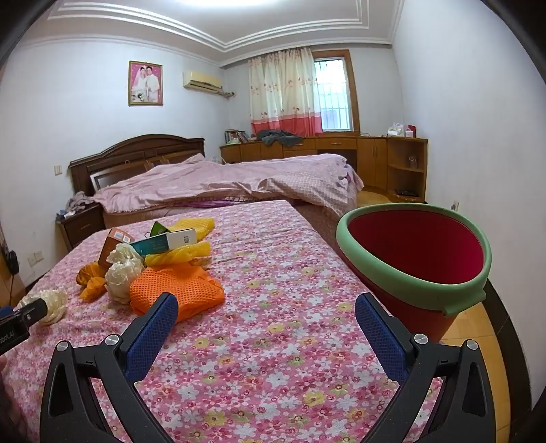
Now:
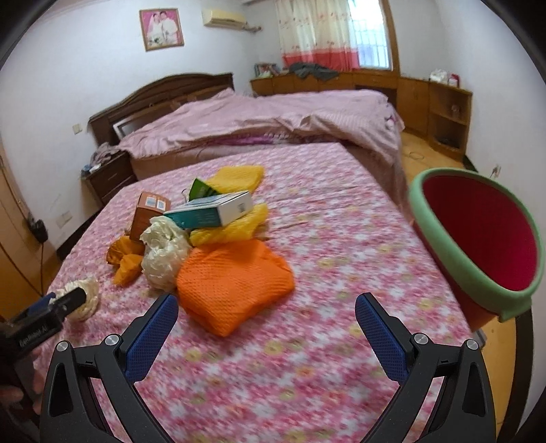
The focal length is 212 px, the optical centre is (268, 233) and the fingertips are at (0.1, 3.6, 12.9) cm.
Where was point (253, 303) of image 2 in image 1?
[187, 305]
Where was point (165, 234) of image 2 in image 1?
[126, 255]
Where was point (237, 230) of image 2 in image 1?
[179, 252]
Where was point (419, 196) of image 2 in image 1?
[343, 227]
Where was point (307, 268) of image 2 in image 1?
[237, 287]
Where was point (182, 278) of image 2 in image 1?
[134, 283]
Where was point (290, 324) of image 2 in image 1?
[217, 325]
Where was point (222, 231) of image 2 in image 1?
[169, 253]
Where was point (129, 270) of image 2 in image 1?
[95, 288]
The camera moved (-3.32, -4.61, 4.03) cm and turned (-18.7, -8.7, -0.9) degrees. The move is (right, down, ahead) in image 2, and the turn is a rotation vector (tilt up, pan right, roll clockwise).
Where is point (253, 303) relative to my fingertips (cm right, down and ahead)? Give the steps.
In image 1: (187, 305)
Lens distortion: small
Without the rotation = (187, 305) rotated by (18.7, 8.7, 0.9) degrees = (225, 231)
Disparity in y = 231 - 303 = -72 px
Pixels from centre = 231 - 233 = -2 px
Depth = (focal length * move down - pixels from centre * move ahead) / disparity = (212 * (-4.61) - (-2) * 4.03) / (-72) = (-977.32 - (-8.06)) / (-72) = -969.26 / (-72) = 13.5 cm
Right of the camera: about -1.0 cm
Down from the camera: about 4.7 cm
From the fingertips = (right, down, depth) - fingertips = (-1.0, 4.7, 13.5) - (0.1, 3.6, 12.9) = (-1.1, 1.1, 0.6) cm
Is that point where the fingertips would close? maybe
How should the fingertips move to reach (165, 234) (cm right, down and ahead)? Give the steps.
In image 1: (126, 255)
Lens distortion: too large to triangulate
Estimated depth: about 17.5 cm
Right of the camera: about -9.3 cm
Down from the camera: about 0.1 cm
From the fingertips = (right, down, depth) - fingertips = (-9.3, 0.1, 17.5) - (0.1, 3.6, 12.9) = (-9.4, -3.5, 4.6) cm
Is that point where the fingertips would close? no
